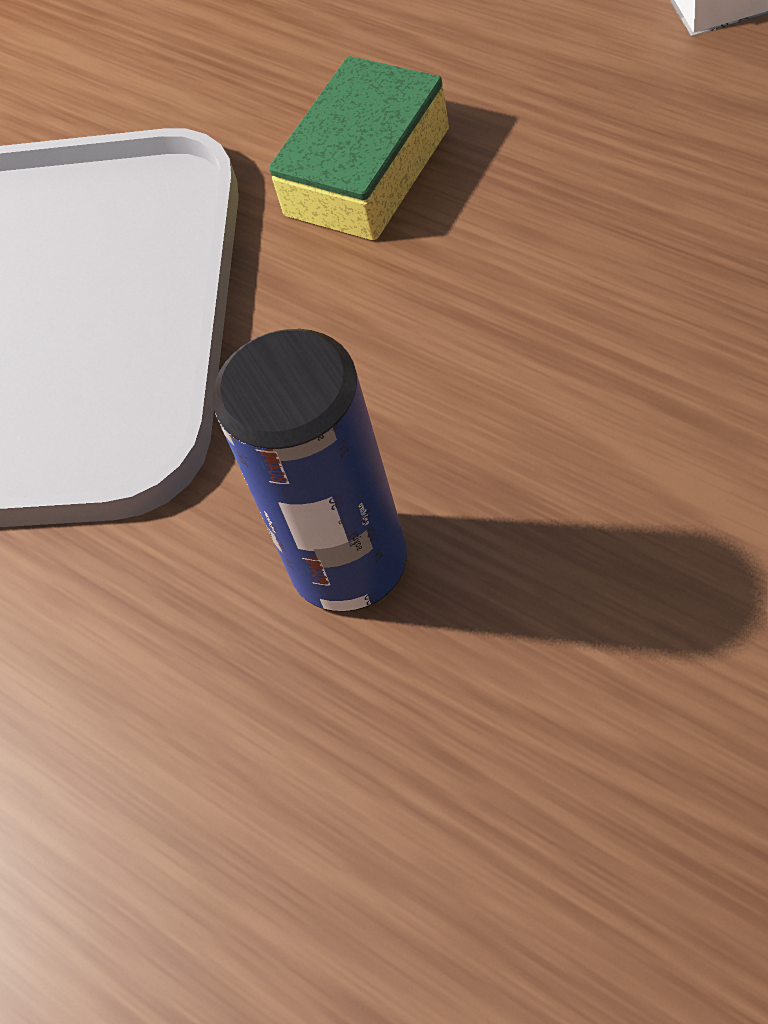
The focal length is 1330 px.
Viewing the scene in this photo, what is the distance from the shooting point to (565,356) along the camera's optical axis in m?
0.627

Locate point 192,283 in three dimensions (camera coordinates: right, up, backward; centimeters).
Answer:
(-9.9, 11.8, -68.5)

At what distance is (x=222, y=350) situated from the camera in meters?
0.662

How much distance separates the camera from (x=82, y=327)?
68.1 cm

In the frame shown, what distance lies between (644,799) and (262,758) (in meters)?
0.154

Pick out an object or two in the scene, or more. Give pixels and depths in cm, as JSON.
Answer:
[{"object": "sponge", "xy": [360, 147], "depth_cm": 67.1}]

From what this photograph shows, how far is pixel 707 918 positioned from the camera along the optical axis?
19.05 inches

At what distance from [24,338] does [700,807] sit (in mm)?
408

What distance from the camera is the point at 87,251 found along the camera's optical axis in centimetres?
71.0

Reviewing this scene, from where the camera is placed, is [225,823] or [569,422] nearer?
[225,823]

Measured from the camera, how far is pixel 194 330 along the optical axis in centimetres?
66.8

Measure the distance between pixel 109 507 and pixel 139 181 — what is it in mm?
218

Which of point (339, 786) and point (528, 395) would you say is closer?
point (339, 786)

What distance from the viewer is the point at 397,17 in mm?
774

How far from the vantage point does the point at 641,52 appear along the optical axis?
726 mm

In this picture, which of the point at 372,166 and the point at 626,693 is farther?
the point at 372,166

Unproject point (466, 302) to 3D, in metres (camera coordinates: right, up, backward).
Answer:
(0.041, 0.103, -0.654)

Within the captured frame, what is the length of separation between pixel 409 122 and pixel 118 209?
16.8cm
